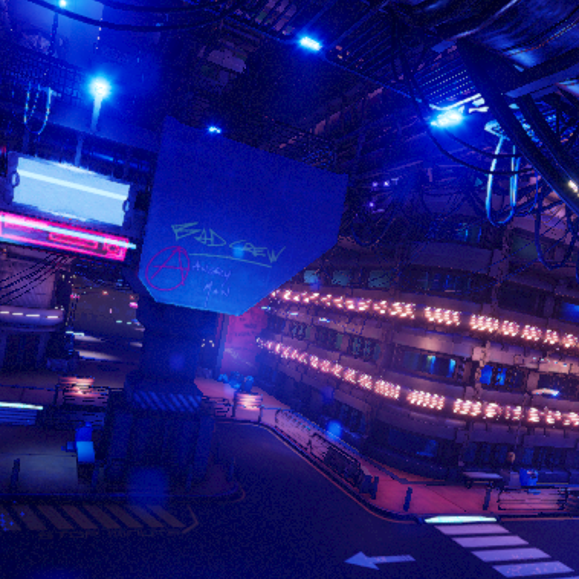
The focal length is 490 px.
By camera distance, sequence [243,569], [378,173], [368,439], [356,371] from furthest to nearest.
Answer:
[356,371] > [368,439] > [378,173] > [243,569]

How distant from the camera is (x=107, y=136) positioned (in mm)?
16179

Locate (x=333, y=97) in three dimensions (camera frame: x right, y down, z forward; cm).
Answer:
(216, -940, 2516)

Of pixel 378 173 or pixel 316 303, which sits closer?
pixel 378 173

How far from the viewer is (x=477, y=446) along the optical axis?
28721 mm

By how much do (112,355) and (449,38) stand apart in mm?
49547

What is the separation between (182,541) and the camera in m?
15.3

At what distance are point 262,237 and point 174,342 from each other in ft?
19.6

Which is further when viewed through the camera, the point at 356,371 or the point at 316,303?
the point at 316,303

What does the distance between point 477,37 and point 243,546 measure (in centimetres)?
1611

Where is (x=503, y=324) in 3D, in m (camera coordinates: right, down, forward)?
(11.66, 2.04, 26.88)

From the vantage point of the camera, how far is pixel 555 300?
100ft

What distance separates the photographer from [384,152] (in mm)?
20798

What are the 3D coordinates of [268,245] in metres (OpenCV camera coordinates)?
(-0.82, -1.58, 18.53)

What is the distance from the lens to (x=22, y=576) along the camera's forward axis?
12.1 m

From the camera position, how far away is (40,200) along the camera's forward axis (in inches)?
603

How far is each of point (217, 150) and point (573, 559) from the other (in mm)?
21683

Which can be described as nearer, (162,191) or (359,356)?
(162,191)

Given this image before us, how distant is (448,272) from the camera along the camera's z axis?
28.1 m

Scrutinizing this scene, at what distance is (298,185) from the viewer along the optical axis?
1896cm

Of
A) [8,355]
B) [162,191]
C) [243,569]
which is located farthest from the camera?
[8,355]

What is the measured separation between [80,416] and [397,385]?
18.1 meters

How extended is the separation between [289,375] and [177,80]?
2346 centimetres
